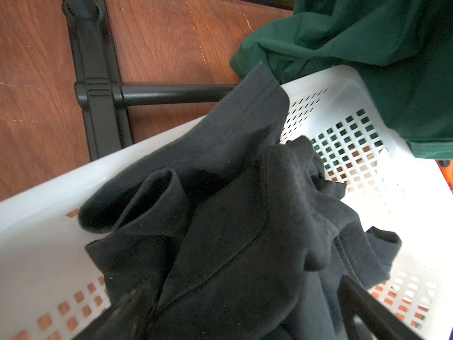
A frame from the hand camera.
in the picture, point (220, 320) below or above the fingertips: Below
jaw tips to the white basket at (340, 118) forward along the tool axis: 7.3 in
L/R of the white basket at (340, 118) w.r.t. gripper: Right
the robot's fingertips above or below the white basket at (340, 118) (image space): Below
